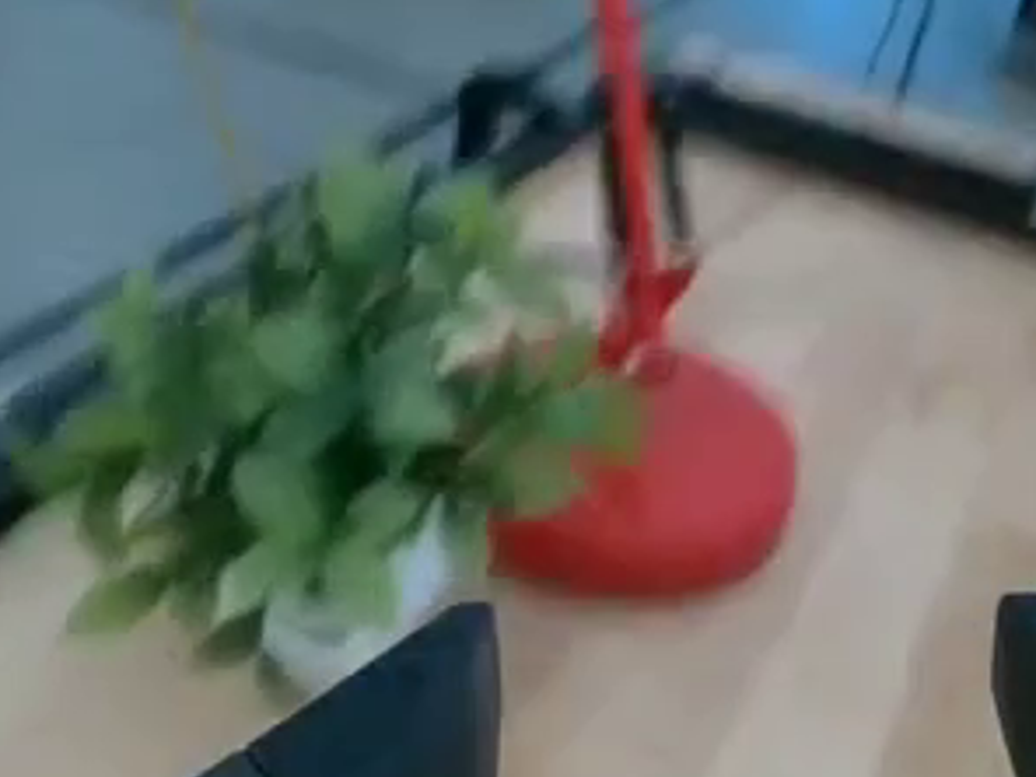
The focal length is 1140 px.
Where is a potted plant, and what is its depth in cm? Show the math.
Pixel: (358, 404)
Opposite edges: (88, 591), (534, 257)
Size in the image = √((534 - 88)² + (591 - 257)²) = 557 px
True size ≈ 13.6 cm
Distance = focal length × true size / size in the image = 1140 × 13.6 / 557 = 27.8 cm
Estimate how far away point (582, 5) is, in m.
3.670
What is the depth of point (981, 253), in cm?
68.0
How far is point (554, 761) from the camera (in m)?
0.354
